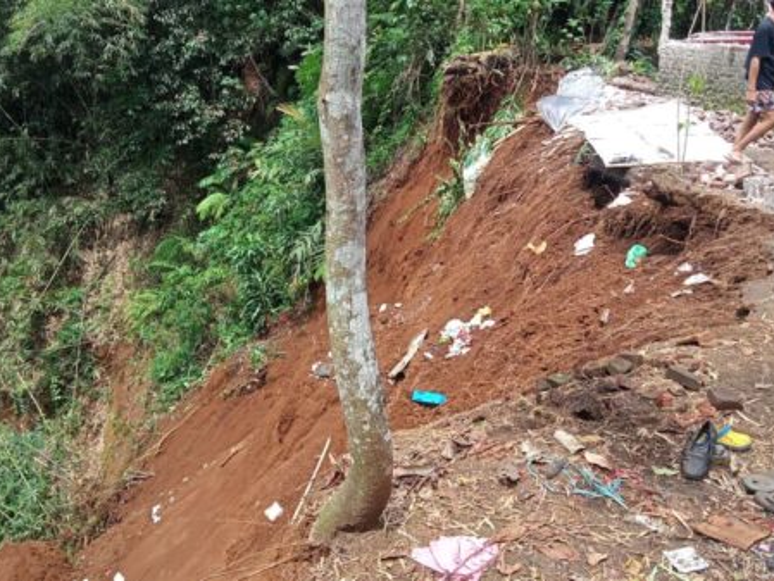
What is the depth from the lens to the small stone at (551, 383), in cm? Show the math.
Edges: (535, 387), (573, 375)
Real size across the line of sight ≈ 20.0 cm
Apparent size = sqrt((573 - 535)^2 + (387 - 375)^2) = 40 px
Focal length ≈ 750 px
Depth = focal length * real size / apparent size = 750 * 20.0 / 40 = 375.0 cm
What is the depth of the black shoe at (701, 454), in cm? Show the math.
Edges: (710, 420), (690, 480)
Real size across the line of sight ≈ 25.2 cm
Apparent size = sqrt((710 - 690)^2 + (480 - 420)^2) = 63 px
Depth = focal length * real size / apparent size = 750 * 25.2 / 63 = 300.0 cm
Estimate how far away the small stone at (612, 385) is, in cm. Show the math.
Edges: (596, 387), (629, 382)
Real size across the line of sight ≈ 15.7 cm
Apparent size = sqrt((629 - 596)^2 + (387 - 382)^2) = 33 px
Depth = focal length * real size / apparent size = 750 * 15.7 / 33 = 356.8 cm
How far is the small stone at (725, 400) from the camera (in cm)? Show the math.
Edges: (708, 399), (743, 399)
Real size across the line of sight ≈ 15.3 cm
Apparent size = 743 - 708 = 35 px
Depth = focal length * real size / apparent size = 750 * 15.3 / 35 = 327.9 cm
